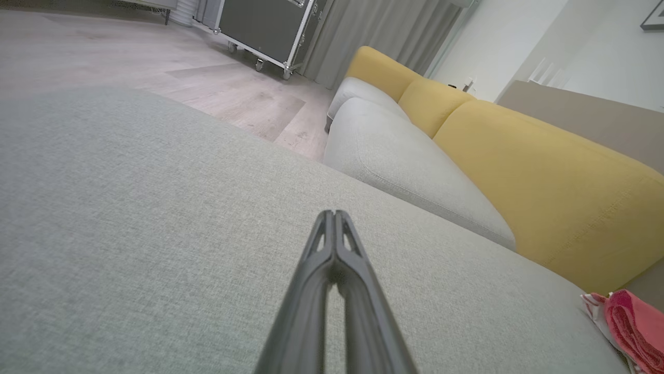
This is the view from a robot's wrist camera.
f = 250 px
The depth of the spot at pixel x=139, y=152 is 23.5cm.
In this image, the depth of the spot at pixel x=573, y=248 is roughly 65.1cm.
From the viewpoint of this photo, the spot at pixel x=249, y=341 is 14.7cm away.
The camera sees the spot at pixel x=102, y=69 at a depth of 109.0cm.
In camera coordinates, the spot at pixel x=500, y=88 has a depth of 167.3cm.
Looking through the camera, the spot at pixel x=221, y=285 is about 16.5cm away.
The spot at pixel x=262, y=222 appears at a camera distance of 22.8cm.
